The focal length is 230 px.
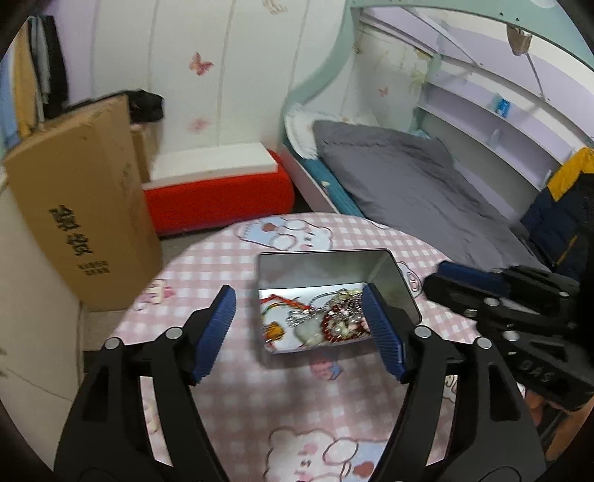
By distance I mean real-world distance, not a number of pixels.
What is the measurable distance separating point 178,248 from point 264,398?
1107 millimetres

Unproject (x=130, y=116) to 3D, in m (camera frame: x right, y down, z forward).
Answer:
(-0.683, -0.457, 0.664)

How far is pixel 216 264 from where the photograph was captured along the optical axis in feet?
0.863

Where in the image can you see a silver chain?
[316, 302]

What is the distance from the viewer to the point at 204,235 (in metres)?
1.189

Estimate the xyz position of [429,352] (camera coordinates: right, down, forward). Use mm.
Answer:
(45, 42, 61)

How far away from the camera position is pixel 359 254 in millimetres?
232

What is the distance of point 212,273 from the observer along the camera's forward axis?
0.254m

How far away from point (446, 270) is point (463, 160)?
5.631 ft

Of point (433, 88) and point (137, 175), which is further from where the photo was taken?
point (433, 88)

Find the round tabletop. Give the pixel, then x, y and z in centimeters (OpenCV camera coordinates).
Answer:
(297,400), at (-0.1, 15.7, 16.6)

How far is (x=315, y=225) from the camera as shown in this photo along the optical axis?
0.340 meters

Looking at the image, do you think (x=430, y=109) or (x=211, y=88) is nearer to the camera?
(x=211, y=88)

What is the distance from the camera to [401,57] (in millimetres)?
1161

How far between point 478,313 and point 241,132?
1364 mm

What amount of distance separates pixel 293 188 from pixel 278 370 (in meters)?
1.104

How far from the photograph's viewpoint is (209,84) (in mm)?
957

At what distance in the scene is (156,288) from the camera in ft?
0.725

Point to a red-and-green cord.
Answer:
(283, 302)

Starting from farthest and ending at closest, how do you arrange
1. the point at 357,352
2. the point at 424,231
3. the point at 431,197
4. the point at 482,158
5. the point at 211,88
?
the point at 482,158 > the point at 211,88 > the point at 431,197 > the point at 424,231 > the point at 357,352

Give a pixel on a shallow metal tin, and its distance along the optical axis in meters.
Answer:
(330, 265), 0.236 meters
